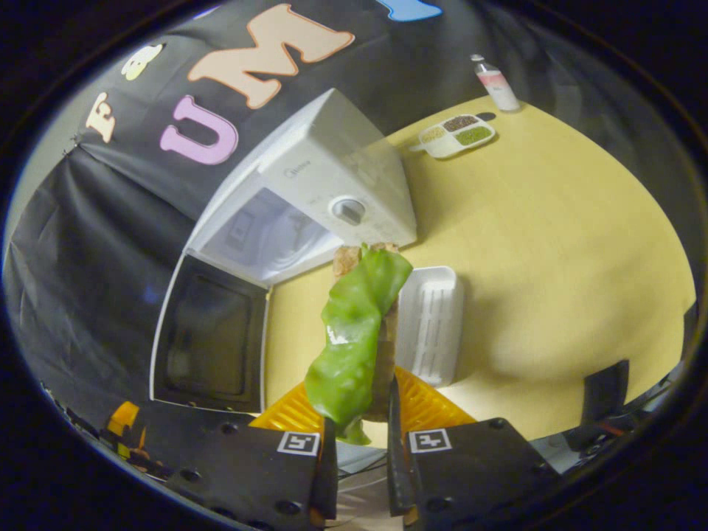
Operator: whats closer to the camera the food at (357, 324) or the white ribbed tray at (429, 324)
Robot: Closer: the food
